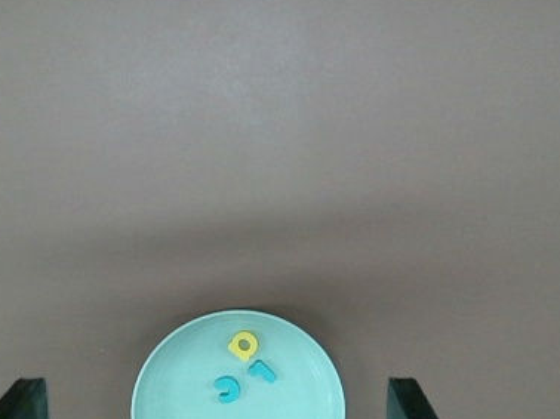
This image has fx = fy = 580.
Question: How far ahead, along the approach direction, is the green plate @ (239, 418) from the gripper fingers, in centimetres?
Answer: 37.0 centimeters in the pointing direction.

Question: In this wrist-cam shot, should you move up or down to point straight at the green plate?
Answer: Move down in the image.

